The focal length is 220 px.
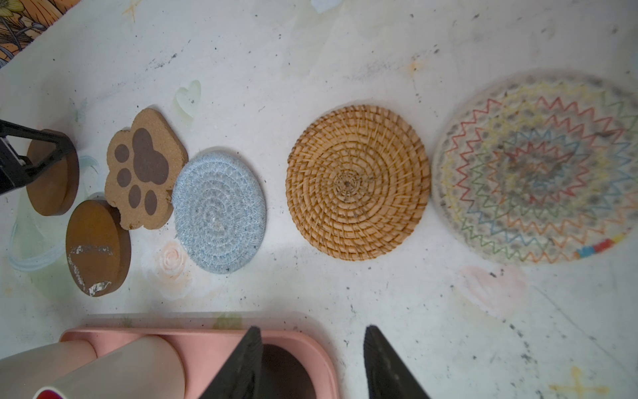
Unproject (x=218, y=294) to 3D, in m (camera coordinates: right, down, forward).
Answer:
(-0.092, 0.076, 0.219)

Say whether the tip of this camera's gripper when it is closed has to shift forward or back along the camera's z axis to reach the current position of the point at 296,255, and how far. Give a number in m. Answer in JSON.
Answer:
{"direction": "forward", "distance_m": 0.095}

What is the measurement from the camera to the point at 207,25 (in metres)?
0.22

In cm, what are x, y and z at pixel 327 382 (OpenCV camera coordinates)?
(1.2, 12.8, 17.9)

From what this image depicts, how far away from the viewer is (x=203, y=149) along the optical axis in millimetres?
221

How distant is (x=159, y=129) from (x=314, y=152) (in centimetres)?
17.4

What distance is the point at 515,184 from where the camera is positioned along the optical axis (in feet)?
0.44

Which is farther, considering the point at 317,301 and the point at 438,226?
the point at 317,301

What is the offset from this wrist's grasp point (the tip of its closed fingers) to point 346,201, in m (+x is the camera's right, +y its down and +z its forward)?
(0.026, -0.057, 0.075)

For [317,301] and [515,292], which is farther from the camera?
[317,301]

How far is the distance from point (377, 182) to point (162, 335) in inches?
10.31

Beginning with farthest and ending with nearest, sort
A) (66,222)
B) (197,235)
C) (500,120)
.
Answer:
(66,222) → (197,235) → (500,120)

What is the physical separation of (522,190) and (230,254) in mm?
217

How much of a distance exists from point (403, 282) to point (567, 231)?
0.10m

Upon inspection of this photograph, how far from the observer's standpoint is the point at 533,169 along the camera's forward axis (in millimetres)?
130

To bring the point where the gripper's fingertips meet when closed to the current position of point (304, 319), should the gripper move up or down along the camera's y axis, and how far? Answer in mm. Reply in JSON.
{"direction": "down", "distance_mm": 34}

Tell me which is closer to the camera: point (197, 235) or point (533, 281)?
point (533, 281)

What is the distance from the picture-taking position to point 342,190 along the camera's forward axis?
0.17 m

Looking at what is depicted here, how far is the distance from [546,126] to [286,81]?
177 mm

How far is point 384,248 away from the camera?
6.23 inches

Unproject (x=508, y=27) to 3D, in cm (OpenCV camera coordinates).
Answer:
(12.0, -10.5, 13.7)

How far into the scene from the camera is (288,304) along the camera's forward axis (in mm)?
193

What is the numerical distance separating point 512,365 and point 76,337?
1.512 ft

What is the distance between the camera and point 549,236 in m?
0.13

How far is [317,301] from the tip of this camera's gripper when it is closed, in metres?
0.09

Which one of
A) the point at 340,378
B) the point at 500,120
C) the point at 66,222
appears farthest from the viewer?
the point at 66,222

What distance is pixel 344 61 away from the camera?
0.563 ft
